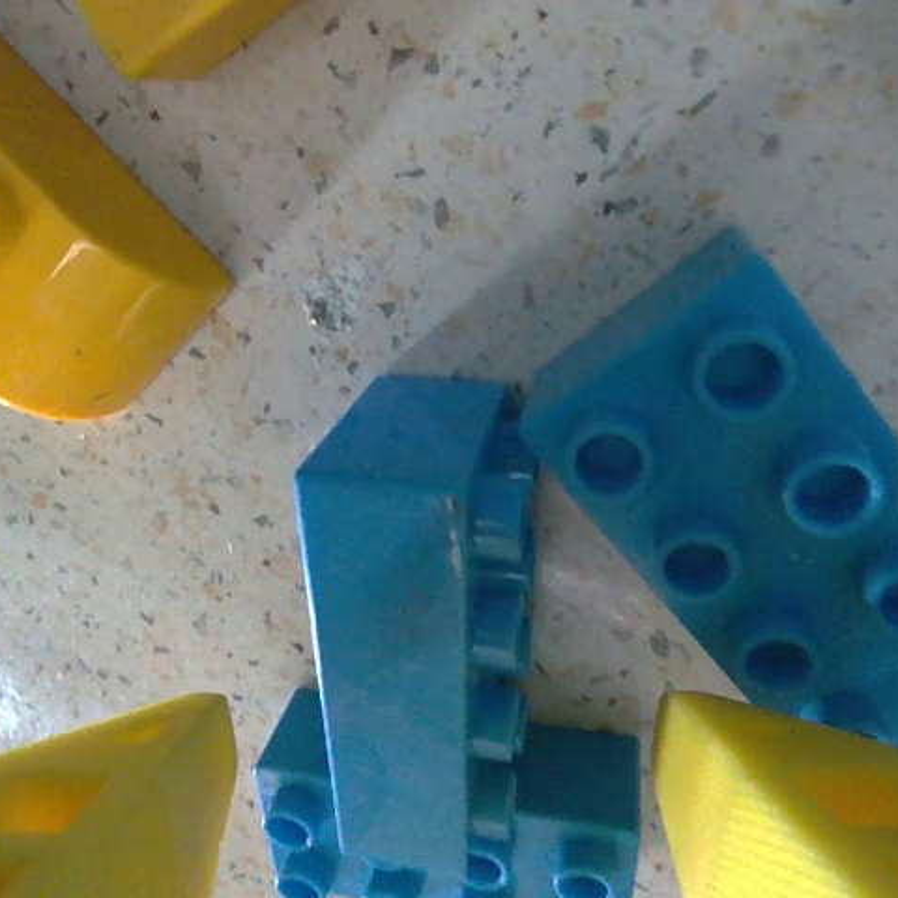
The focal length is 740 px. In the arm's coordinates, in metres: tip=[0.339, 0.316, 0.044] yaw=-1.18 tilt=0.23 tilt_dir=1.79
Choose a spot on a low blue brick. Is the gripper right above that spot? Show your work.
Low blue brick: at (448, 824)
Where the gripper would land: (442, 728)
Error right in the picture ≈ 0.001 m
Error up in the picture ≈ -0.016 m
Picture right, in the arm's axes = (cos(yaw), sin(yaw)) = (cos(-1.18), sin(-1.18)) = (0.381, -0.925)
Picture up, in the arm's axes = (-sin(yaw), cos(yaw)) = (0.925, 0.381)
Move = error right × picture right + error up × picture up = 0.001 × (0.381, -0.925) + (-0.016) × (0.925, 0.381) = (-0.014, -0.007) m
Goal = tip + move = (0.339, 0.316) + (-0.014, -0.007) = (0.325, 0.309) m
Distance to move = √((-0.014)² + (-0.007)²) = 0.016 m
Lined up (within 0.02 m)? 0.016 < 0.02, so yes
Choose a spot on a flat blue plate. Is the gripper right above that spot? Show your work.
Flat blue plate: at (784, 526)
Where the gripper would land: (442, 728)
Error right in the picture ≈ 0.038 m
Error up in the picture ≈ 0.029 m
Picture right, in the arm's axes = (cos(yaw), sin(yaw)) = (cos(-1.18), sin(-1.18)) = (0.381, -0.925)
Picture up, in the arm's axes = (-sin(yaw), cos(yaw)) = (0.925, 0.381)
Move = error right × picture right + error up × picture up = 0.038 × (0.381, -0.925) + 0.029 × (0.925, 0.381) = (0.041, -0.024) m
Goal = tip + move = (0.339, 0.316) + (0.041, -0.024) = (0.380, 0.292) m
Distance to move = √(0.041² + (-0.024)²) = 0.048 m
Lined up (within 0.02 m)? 0.048 ≥ 0.02, so no
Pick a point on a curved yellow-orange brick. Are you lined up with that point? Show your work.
Curved yellow-orange brick: at (0, 244)
Where the gripper would land: (442, 728)
Error right in the picture ≈ -0.054 m
Error up in the picture ≈ 0.058 m
Picture right, in the arm's axes = (cos(yaw), sin(yaw)) = (cos(-1.18), sin(-1.18)) = (0.381, -0.925)
Picture up, in the arm's axes = (-sin(yaw), cos(yaw)) = (0.925, 0.381)
Move = error right × picture right + error up × picture up = -0.054 × (0.381, -0.925) + 0.058 × (0.925, 0.381) = (0.033, 0.072) m
Goal = tip + move = (0.339, 0.316) + (0.033, 0.072) = (0.372, 0.388) m
Distance to move = √(0.033² + 0.072²) = 0.079 m
Lined up (within 0.02 m)? 0.079 ≥ 0.02, so no
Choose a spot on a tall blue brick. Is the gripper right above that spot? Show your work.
Tall blue brick: at (412, 597)
Where the gripper would land: (442, 728)
Error right in the picture ≈ -0.002 m
Error up in the picture ≈ 0.021 m
Picture right, in the arm's axes = (cos(yaw), sin(yaw)) = (cos(-1.18), sin(-1.18)) = (0.381, -0.925)
Picture up, in the arm's axes = (-sin(yaw), cos(yaw)) = (0.925, 0.381)
Move = error right × picture right + error up × picture up = -0.002 × (0.381, -0.925) + 0.021 × (0.925, 0.381) = (0.019, 0.010) m
Goal = tip + move = (0.339, 0.316) + (0.019, 0.010) = (0.358, 0.326) m
Distance to move = √(0.019² + 0.010²) = 0.021 m
Lined up (within 0.02 m)? 0.021 ≥ 0.02, so no
